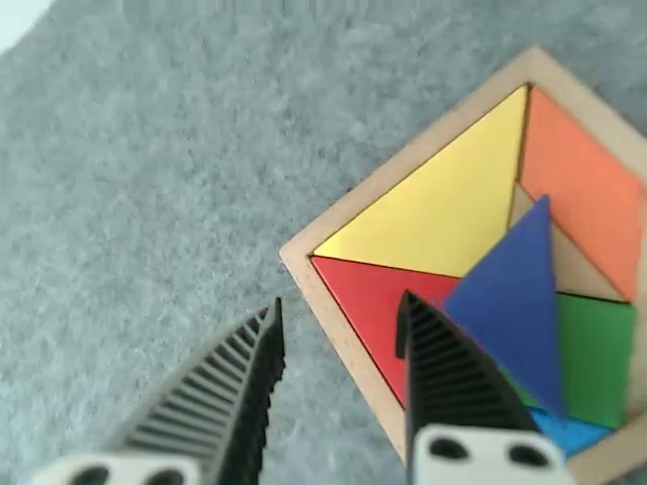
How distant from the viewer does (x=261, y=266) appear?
195mm

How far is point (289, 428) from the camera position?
0.567ft

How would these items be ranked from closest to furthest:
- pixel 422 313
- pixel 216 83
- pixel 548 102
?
pixel 422 313, pixel 548 102, pixel 216 83

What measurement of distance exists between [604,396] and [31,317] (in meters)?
0.25

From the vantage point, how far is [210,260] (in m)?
0.20

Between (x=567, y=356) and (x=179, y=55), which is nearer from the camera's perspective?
(x=567, y=356)

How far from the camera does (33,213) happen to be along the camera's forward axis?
249mm

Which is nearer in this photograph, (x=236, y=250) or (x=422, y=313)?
(x=422, y=313)

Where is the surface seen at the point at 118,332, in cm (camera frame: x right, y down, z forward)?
(-8.9, 4.4, 21.2)

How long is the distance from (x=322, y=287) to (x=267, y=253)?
0.113 ft

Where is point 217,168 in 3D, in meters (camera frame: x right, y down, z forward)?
(-0.044, -0.032, 0.215)

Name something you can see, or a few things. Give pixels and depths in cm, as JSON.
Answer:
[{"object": "dark blue triangle", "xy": [516, 293], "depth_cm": 14.9}, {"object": "yellow triangle", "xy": [444, 202], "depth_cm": 16.6}, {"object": "square wooden tray", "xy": [299, 276], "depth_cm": 17.9}]

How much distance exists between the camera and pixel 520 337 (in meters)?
0.15

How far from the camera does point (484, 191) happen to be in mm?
162

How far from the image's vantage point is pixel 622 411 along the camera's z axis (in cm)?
13.8

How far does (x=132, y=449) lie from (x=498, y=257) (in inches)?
4.86

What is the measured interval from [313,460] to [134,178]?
6.11 inches

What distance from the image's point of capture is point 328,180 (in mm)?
192
